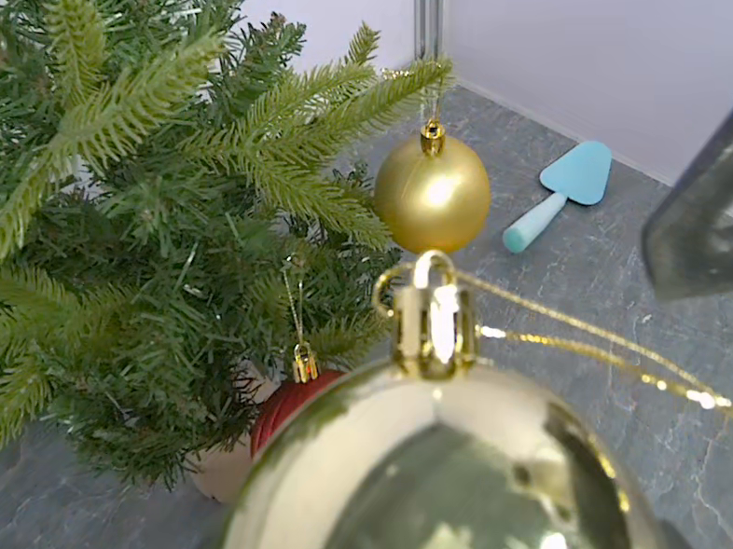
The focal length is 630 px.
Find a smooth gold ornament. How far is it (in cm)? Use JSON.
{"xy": [431, 195], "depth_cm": 29.2}
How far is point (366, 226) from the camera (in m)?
0.299
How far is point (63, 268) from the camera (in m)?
0.302
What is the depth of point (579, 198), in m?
0.692
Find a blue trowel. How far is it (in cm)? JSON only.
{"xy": [574, 175], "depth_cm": 71.5}
